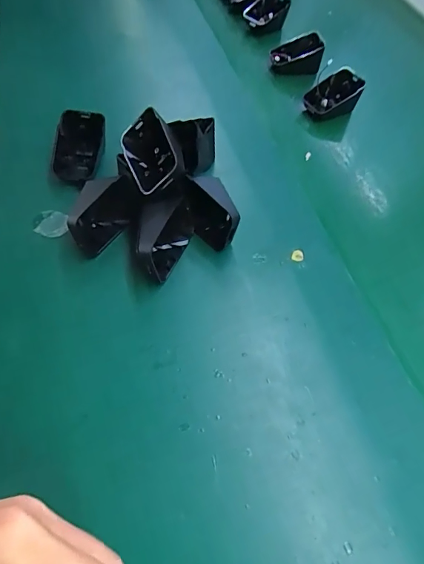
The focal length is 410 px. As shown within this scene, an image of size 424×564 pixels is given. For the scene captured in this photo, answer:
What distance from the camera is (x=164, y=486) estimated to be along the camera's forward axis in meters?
0.261

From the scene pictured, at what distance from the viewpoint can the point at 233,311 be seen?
334mm

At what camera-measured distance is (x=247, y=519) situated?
0.253 m

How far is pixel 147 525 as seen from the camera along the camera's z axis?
249 mm

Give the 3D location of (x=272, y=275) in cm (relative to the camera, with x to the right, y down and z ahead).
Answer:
(5.2, -0.5, 35.6)

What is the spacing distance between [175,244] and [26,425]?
0.599 feet

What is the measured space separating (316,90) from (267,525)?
18.28 inches

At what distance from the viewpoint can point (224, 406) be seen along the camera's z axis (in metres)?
0.290

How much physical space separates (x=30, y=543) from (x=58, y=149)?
1.152 feet

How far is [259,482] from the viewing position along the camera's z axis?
264 mm

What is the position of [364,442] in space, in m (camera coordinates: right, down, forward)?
(0.103, 0.109, 0.281)

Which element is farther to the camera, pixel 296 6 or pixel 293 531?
pixel 296 6

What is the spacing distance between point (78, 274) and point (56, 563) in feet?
0.772

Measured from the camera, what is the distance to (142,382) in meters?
0.298

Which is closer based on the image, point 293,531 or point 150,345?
point 293,531

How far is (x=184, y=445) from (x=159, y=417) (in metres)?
0.025

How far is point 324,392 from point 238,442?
7.3 cm

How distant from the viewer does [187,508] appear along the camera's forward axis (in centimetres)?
25.6

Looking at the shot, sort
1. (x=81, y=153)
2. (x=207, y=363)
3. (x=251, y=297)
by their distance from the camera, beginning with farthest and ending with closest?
(x=81, y=153) > (x=251, y=297) > (x=207, y=363)

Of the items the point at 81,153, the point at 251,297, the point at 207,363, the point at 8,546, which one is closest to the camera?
the point at 8,546

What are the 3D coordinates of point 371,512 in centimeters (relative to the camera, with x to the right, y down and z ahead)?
(9.8, 14.3, 25.6)

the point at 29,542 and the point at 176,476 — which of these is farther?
the point at 176,476

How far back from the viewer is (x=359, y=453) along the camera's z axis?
27.7 cm
